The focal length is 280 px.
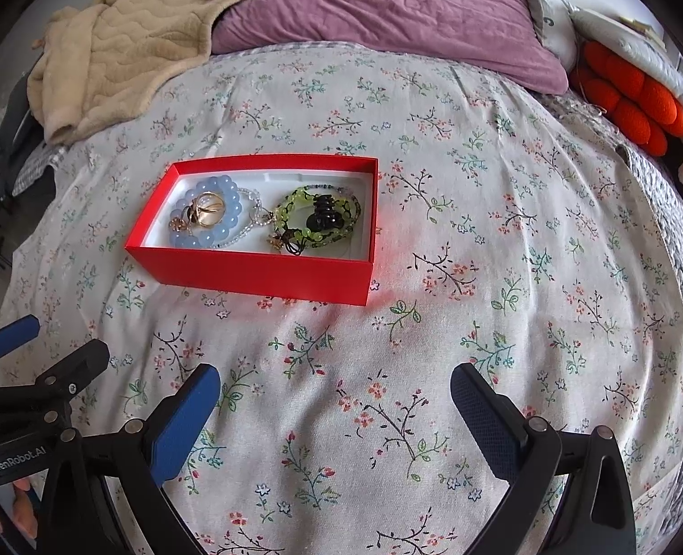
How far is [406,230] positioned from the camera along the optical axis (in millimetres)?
224

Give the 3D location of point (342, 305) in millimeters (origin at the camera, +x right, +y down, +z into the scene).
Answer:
(1, 20, 195)

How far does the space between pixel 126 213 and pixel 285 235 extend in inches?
8.89

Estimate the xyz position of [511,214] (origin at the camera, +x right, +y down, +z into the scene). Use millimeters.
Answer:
(164, -62, 227)

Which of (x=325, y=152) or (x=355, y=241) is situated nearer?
(x=355, y=241)

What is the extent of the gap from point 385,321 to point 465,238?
0.104 metres

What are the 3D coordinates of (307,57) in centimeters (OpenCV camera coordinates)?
(-5.1, -34.6, 33.2)

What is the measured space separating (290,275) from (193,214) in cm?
8.9

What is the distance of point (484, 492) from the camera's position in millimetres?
121

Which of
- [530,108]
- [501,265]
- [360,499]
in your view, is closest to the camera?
[360,499]

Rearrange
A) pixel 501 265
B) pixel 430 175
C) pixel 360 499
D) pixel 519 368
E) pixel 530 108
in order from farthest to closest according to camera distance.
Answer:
pixel 530 108 → pixel 430 175 → pixel 501 265 → pixel 519 368 → pixel 360 499

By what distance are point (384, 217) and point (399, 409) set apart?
0.153 metres

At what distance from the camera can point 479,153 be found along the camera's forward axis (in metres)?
0.264

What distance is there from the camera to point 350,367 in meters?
0.170

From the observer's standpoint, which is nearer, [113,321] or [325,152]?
[113,321]

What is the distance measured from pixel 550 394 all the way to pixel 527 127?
12.69 inches

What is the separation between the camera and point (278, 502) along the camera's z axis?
0.129 m

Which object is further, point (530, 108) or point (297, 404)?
point (530, 108)

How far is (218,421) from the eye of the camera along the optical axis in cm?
15.5

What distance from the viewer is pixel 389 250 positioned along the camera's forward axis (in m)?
0.215

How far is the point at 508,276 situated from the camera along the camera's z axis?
197 millimetres

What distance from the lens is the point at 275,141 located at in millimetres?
283

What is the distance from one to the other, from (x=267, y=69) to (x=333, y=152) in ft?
0.707
